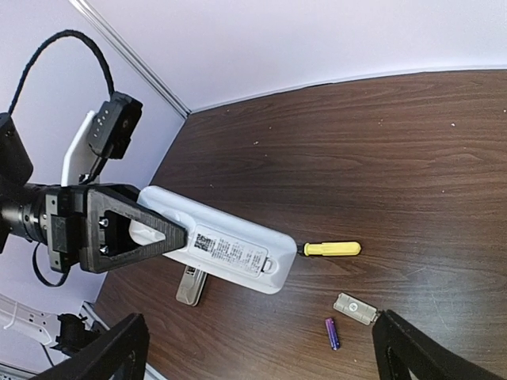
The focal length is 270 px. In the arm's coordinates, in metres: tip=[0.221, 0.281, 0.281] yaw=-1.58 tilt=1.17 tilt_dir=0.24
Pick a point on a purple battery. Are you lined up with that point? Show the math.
Purple battery: pixel (329, 324)
Where the gripper would land if lowered vertically: (373, 349)
Gap right in the image ≈ -0.050 m
Gap up in the image ≈ 0.044 m
Image right, in the arm's axes = (cos(yaw), sin(yaw)) = (cos(-1.58), sin(-1.58)) = (-0.009, -1.000)
Image up, in the arm's axes = (-sin(yaw), cos(yaw)) = (1.000, -0.009)
Move = gap right * image right + gap up * image up = -0.050 * (-0.009, -1.000) + 0.044 * (1.000, -0.009) = (0.044, 0.050) m
Goal = tip + move = (0.221, 0.281) + (0.044, 0.050) = (0.265, 0.331) m
Distance to move = sqrt(0.044^2 + 0.050^2) = 0.067 m
Lined up (within 0.02 m)? 0.067 >= 0.02, so no
